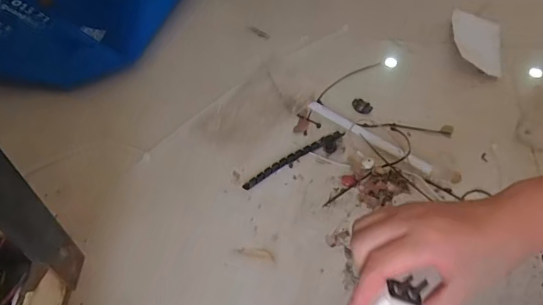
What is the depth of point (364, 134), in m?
0.613
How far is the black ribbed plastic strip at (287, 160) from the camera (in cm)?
59.8
